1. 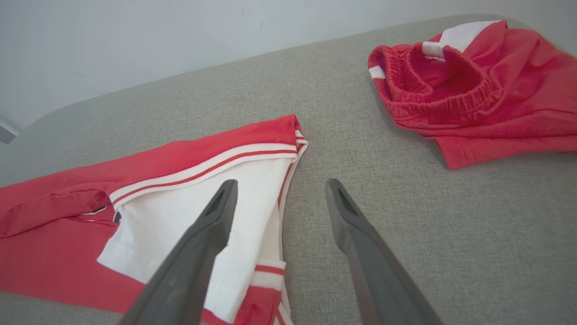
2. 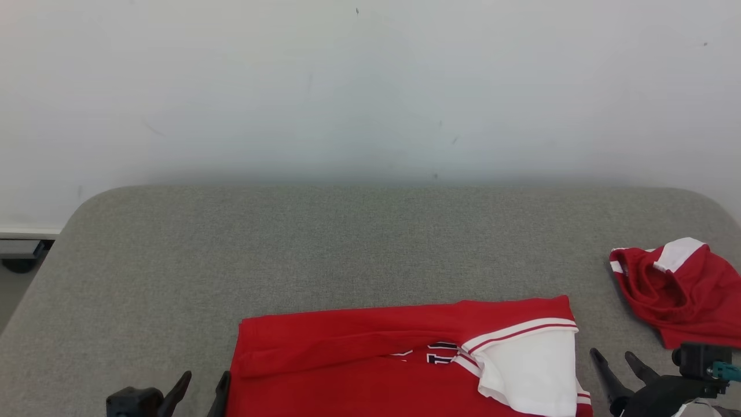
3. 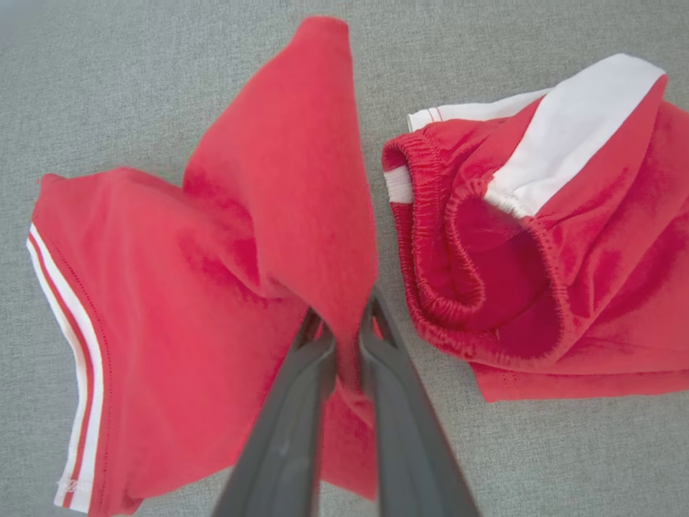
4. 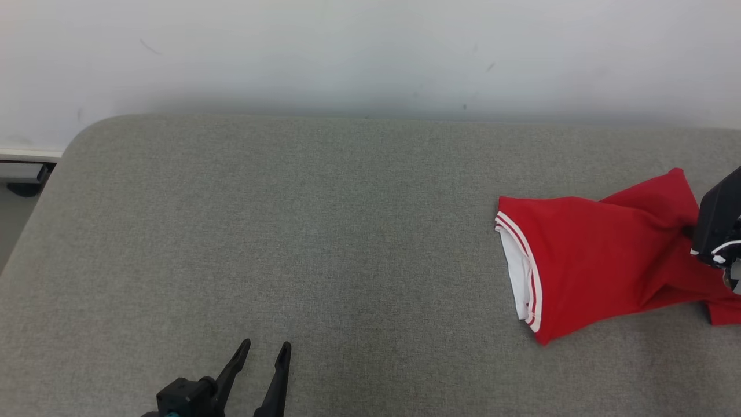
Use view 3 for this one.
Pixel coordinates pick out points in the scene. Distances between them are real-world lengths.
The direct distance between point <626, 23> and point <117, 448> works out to 38.6 centimetres.
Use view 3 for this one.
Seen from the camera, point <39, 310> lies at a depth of 21.3 centimetres.
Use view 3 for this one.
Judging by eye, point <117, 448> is 18.7 centimetres from the camera.
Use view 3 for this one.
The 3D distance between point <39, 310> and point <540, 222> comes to 27.6 centimetres.
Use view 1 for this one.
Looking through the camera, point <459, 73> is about 18.2 centimetres away.
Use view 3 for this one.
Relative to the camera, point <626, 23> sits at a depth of 20.4 centimetres.
